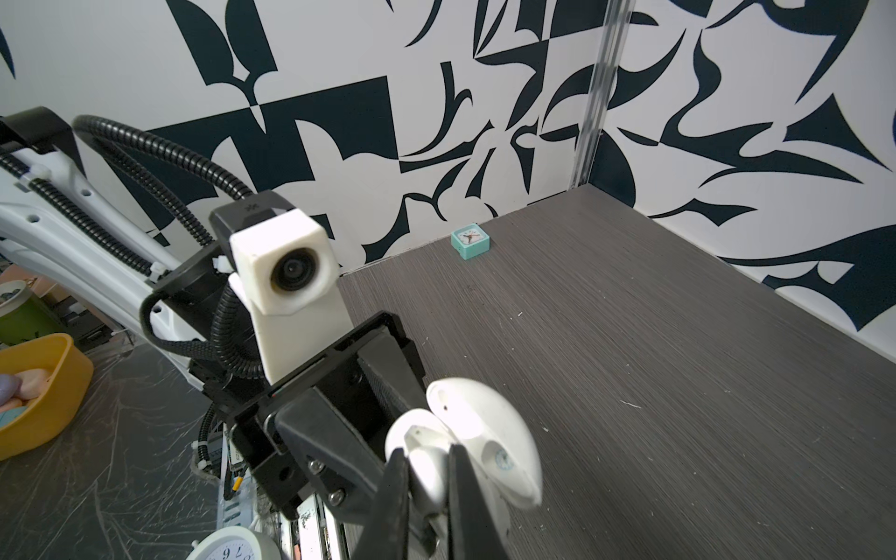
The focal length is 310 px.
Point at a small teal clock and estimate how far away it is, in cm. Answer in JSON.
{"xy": [471, 240], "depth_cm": 62.4}
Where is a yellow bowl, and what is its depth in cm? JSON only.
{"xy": [60, 403], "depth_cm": 43.8}
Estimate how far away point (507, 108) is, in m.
0.647
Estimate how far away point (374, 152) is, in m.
0.590
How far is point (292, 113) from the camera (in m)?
0.499
